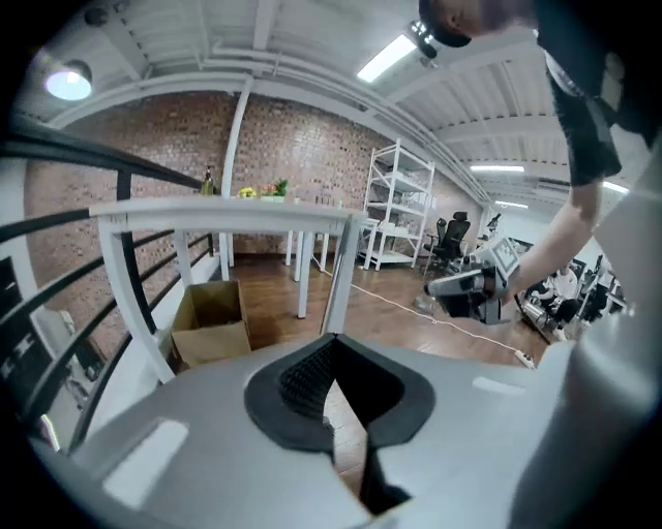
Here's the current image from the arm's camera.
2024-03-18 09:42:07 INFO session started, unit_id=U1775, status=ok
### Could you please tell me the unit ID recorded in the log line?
The unit ID recorded in the log line is U1775.

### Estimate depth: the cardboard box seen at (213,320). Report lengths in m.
0.83 metres

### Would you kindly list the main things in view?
White table, open cardboard box, shelving unit, office chair, black railing, ceiling lights, person, handheld device

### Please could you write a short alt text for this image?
Wide-angle view of a brick-walled room with a white table, metal shelves and a person at the right.

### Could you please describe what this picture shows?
A fisheye view of a workshop-like room with brick walls and a wooden floor, where a person in dark clothing stands at the right with a device at their hand, near a white table and an open box.

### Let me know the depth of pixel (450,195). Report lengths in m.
3.64 metres

